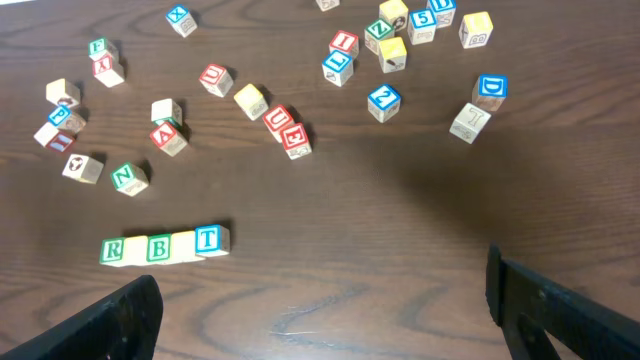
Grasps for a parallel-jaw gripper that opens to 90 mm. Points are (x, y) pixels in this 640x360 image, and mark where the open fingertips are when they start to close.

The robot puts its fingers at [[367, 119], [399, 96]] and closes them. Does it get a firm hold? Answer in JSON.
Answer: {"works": true}

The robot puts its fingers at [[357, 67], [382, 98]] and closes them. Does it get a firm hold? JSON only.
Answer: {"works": false, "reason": "finger_hits_object"}

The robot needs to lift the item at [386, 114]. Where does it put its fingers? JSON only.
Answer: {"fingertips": [[360, 124], [405, 91]]}

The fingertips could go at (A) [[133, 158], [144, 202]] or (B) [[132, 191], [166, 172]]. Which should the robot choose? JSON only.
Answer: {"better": "A", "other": "finger_hits_object"}

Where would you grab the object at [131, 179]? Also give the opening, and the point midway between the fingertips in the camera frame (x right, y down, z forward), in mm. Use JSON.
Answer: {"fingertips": [[118, 192], [151, 170]], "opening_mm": 53, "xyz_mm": [-247, 4, 439]}

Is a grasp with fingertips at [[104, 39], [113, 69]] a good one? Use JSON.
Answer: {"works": false, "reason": "finger_hits_object"}

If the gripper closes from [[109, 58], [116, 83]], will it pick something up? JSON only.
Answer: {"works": false, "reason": "finger_hits_object"}

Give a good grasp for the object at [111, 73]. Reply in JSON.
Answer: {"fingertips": [[91, 69], [131, 61]]}

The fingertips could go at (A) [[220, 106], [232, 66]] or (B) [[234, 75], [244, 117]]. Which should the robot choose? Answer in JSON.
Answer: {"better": "A", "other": "slips"}

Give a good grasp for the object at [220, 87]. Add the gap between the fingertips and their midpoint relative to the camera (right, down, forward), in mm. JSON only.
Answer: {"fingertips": [[196, 87], [242, 85]], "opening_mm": 72, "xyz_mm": [-142, -135, 473]}

